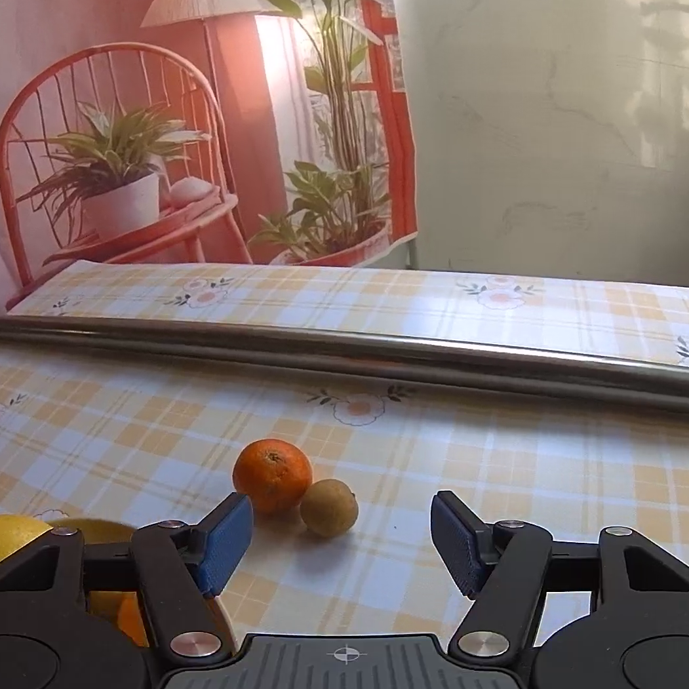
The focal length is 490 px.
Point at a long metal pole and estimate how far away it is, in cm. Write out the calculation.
Pixel: (368, 355)
Opposite edges: (410, 381), (415, 337)
Apparent span = sqrt((415 - 410)^2 + (381 - 337)^2) = 44 px
Real span: about 2.7 cm
Depth = focal length * real span / apparent span = 490 * 2.7 / 44 = 30.1 cm
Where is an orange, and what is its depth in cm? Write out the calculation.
Pixel: (273, 471)
Opposite edges: (247, 446), (297, 503)
Apparent span = sqrt((297 - 247)^2 + (503 - 446)^2) = 76 px
Real span: about 3.7 cm
Depth = focal length * real span / apparent span = 490 * 3.7 / 76 = 23.9 cm
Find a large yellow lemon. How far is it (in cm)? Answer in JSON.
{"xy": [0, 535], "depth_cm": 17.4}
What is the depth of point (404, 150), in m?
1.059
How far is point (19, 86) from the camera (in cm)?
50.4
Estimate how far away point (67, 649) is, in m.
0.048
